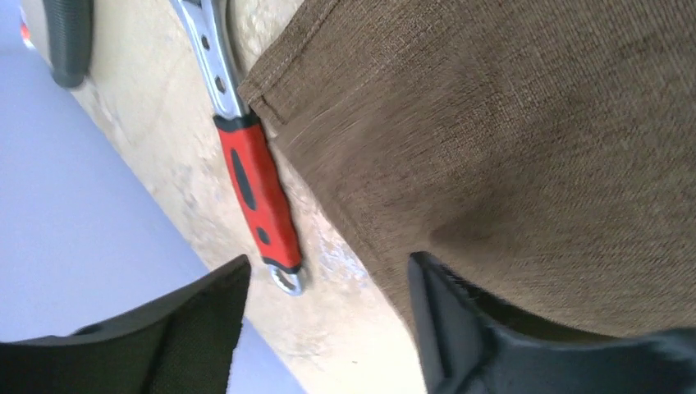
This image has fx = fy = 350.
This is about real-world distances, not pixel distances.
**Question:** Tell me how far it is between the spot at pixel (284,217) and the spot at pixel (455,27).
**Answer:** 0.145 m

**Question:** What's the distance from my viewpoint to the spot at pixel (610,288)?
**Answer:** 0.122 m

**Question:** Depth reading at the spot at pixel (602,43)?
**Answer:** 0.091 m

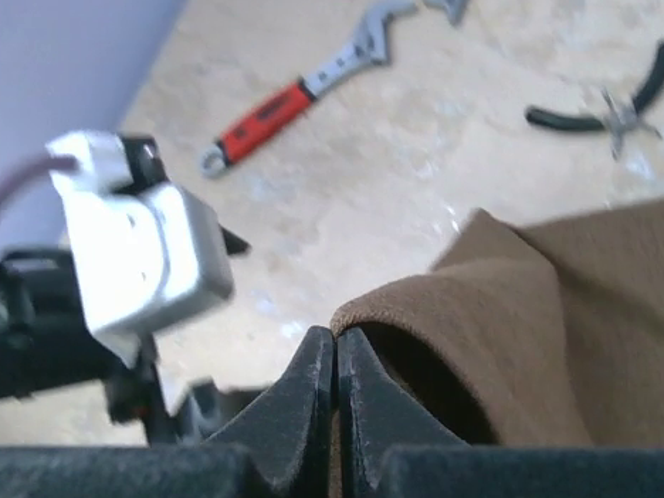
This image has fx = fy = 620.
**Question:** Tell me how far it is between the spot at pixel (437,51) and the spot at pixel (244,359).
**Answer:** 0.319 m

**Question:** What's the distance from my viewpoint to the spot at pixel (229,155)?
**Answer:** 0.600 m

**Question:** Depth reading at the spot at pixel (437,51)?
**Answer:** 0.552 m

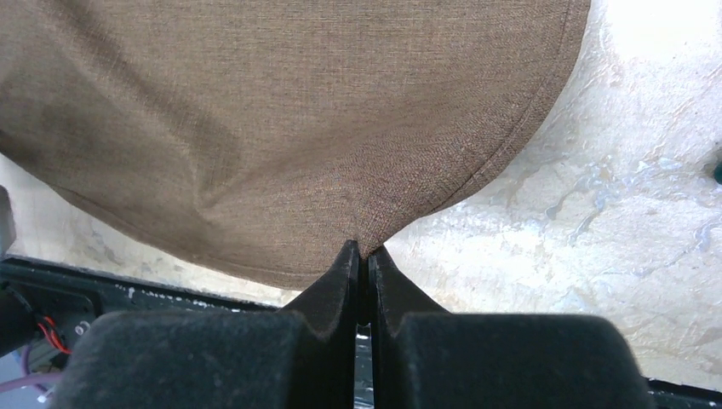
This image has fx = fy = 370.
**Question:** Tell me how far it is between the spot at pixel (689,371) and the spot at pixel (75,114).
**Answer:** 0.448 m

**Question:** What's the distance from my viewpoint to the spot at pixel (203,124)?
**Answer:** 0.250 m

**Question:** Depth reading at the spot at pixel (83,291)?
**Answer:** 0.346 m

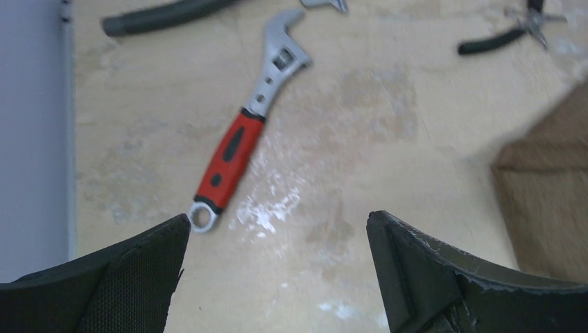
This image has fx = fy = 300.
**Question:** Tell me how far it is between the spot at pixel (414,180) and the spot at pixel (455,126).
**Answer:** 0.065 m

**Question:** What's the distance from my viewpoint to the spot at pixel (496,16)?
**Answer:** 0.287 m

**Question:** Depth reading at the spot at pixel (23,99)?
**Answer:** 0.355 m

